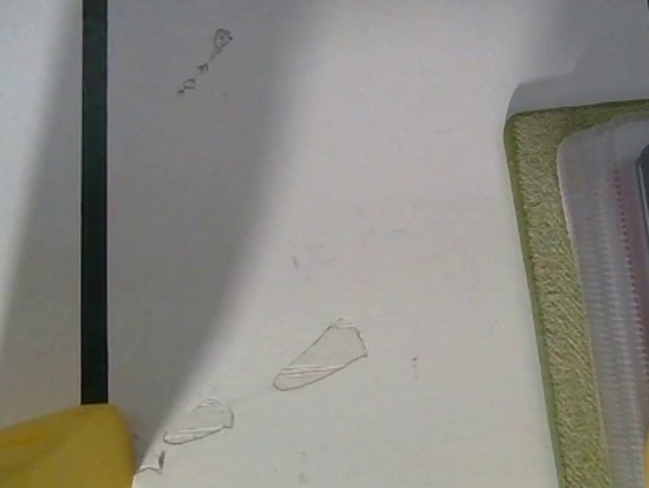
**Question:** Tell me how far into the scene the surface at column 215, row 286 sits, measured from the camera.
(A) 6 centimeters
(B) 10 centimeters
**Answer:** B

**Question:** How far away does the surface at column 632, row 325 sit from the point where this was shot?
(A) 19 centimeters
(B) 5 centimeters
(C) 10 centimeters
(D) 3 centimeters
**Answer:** C

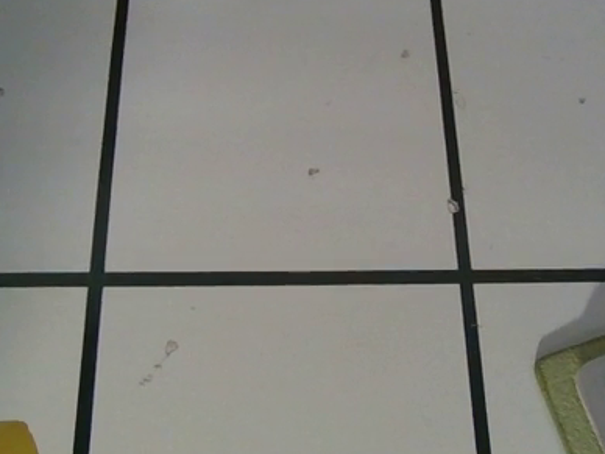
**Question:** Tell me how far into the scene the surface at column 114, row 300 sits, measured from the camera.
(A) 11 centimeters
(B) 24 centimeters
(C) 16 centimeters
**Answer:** C

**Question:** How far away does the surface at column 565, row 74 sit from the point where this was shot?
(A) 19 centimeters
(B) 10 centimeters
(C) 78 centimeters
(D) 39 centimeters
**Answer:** A

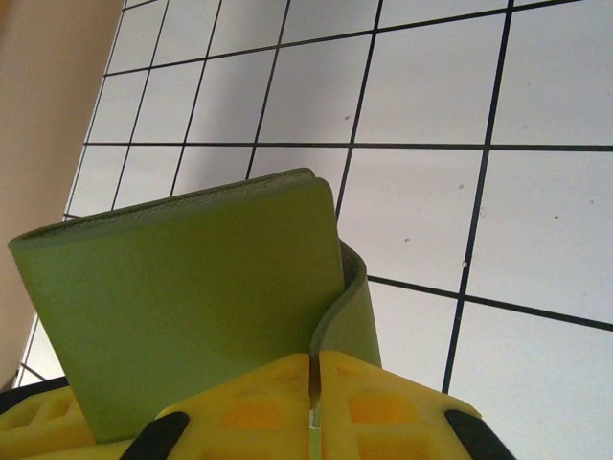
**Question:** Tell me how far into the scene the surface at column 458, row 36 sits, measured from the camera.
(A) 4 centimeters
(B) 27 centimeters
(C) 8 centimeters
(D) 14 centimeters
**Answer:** B

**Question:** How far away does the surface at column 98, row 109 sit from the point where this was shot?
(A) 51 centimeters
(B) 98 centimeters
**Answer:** A

